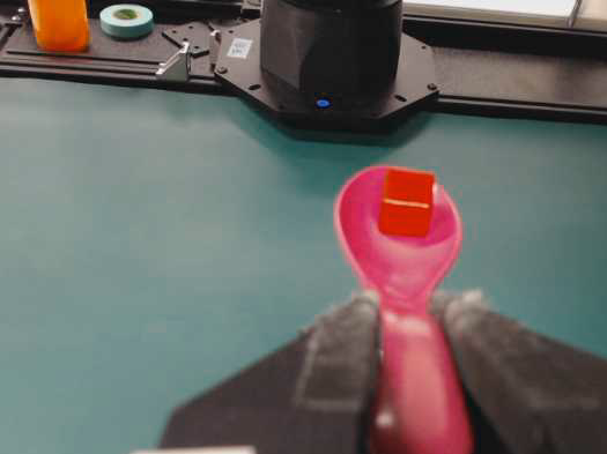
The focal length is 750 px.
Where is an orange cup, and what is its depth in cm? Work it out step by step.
Pixel: (59, 20)
Edges: (34, 25), (88, 25)
Apparent span = 88 − 34 = 54 px
Physical span ≈ 4.8 cm
Distance from the camera = focal length × physical span / apparent span = 750 × 4.8 / 54 = 66.7 cm
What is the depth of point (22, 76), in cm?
66.2
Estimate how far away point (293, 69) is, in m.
0.636
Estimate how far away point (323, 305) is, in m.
0.495
